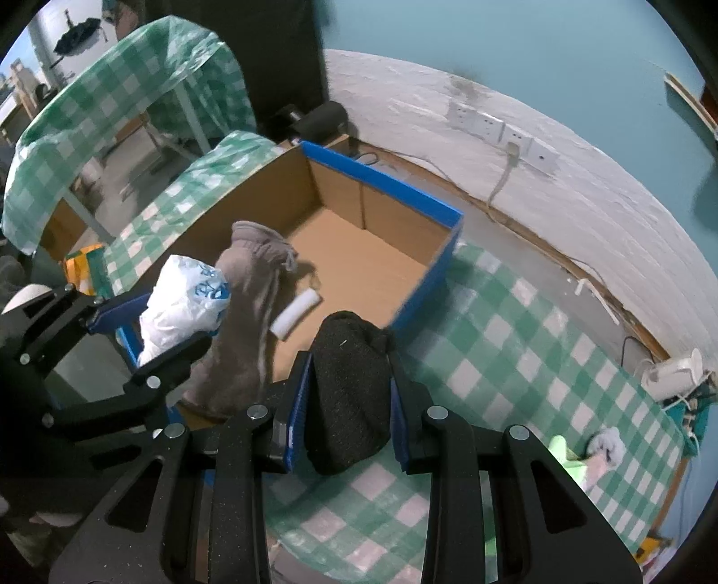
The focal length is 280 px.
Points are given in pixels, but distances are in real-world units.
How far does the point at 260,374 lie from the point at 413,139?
871 millimetres

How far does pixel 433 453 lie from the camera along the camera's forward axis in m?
0.06

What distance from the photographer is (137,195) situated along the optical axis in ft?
3.57

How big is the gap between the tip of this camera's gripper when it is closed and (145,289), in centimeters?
13.2

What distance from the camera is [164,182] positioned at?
1.09 meters

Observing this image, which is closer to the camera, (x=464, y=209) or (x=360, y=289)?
(x=360, y=289)

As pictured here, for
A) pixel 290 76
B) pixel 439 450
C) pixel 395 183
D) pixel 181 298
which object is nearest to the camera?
pixel 439 450

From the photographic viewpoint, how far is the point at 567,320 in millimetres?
264

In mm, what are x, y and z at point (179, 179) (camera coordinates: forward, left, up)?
(459, 344, 227)

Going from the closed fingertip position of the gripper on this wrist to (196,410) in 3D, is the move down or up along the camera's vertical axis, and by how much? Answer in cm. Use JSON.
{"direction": "down", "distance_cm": 7.2}

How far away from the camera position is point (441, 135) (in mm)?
730

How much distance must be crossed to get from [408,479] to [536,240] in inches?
32.73

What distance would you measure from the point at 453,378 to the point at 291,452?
23.5cm

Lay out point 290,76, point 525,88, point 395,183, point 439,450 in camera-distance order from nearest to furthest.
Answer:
point 439,450, point 395,183, point 525,88, point 290,76

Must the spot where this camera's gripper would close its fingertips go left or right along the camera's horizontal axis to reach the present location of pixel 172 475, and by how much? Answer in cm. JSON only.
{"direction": "left", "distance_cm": 4.3}

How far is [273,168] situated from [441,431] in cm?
32.2

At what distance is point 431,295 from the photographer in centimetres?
30.8

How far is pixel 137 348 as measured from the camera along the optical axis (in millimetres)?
205

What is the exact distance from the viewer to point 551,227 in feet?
2.20

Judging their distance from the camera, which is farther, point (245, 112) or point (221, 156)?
point (245, 112)

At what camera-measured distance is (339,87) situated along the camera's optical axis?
82.1 cm

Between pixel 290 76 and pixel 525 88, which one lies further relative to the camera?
pixel 290 76

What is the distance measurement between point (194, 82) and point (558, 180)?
0.91 m

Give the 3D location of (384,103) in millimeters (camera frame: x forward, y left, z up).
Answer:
(771, -124, 626)

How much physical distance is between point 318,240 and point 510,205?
69.7 centimetres

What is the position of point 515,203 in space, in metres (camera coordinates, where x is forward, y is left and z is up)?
(0.716, -0.522, 0.272)

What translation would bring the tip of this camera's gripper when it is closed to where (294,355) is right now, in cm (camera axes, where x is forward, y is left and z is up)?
(16.8, 6.0, -3.5)
